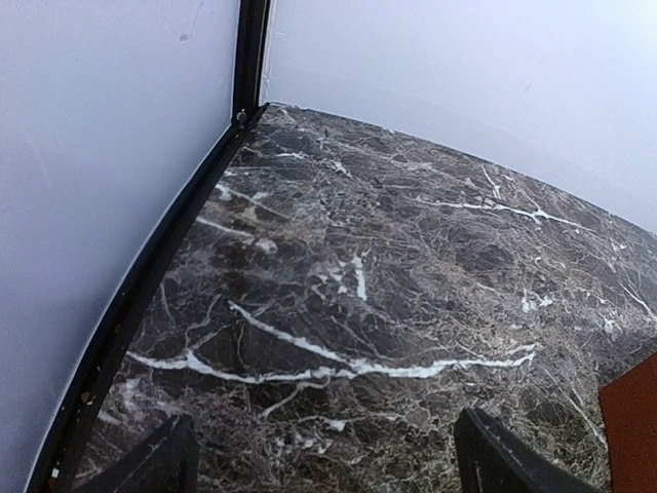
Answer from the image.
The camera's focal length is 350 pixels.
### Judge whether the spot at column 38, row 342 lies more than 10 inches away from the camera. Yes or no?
no

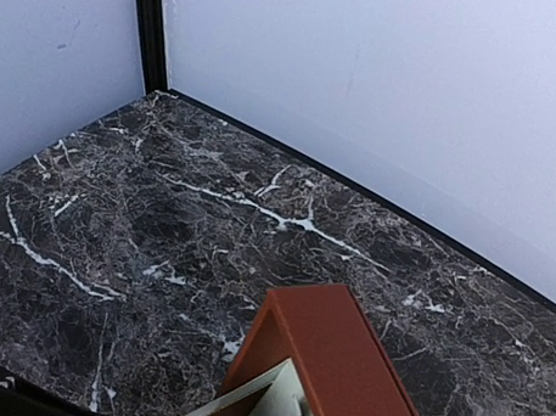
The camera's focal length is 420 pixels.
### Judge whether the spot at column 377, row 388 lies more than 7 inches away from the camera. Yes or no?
no

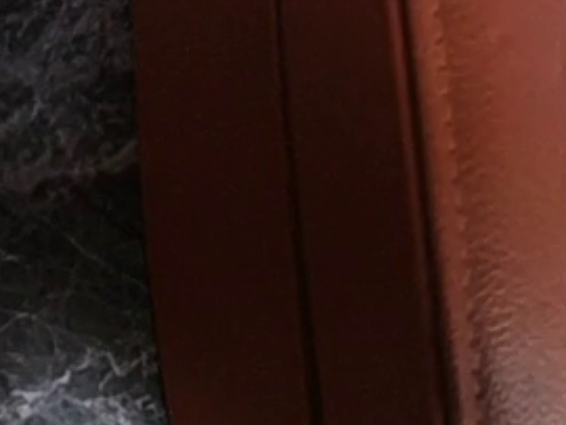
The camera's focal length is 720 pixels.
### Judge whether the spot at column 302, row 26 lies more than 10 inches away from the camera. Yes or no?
no

